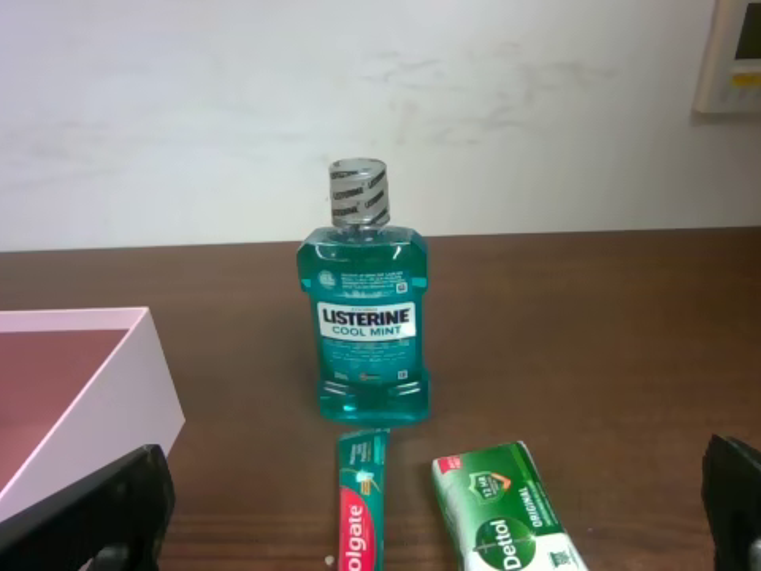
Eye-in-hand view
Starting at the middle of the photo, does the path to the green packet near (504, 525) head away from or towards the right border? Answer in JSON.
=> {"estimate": "towards"}
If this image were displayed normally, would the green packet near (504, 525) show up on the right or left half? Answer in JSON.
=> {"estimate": "right"}
